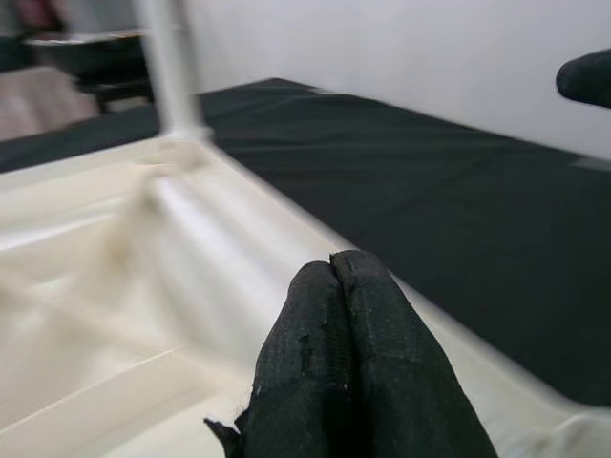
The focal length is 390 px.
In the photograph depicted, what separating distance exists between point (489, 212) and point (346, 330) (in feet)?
1.21

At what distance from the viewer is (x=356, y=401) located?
0.06 meters

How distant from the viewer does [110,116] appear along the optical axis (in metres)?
0.81

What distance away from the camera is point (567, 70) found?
182mm

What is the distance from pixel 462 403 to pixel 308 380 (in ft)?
0.08

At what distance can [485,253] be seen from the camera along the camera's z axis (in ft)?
1.10

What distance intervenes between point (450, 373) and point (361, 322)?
0.02m

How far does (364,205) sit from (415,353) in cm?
35.6

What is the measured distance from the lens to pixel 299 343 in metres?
0.07

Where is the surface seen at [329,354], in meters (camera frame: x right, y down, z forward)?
(0.003, 0.020, 0.063)

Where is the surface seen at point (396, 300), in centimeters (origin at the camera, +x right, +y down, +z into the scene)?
(1.6, 1.3, 7.2)

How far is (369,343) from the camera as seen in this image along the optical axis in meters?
0.06

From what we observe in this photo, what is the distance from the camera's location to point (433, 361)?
63mm

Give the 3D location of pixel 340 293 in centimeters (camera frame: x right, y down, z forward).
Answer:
(0.6, 1.3, 7.8)

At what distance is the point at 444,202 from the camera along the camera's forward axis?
1.357ft

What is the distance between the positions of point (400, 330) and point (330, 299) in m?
0.01

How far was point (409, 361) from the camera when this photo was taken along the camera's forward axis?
0.199ft
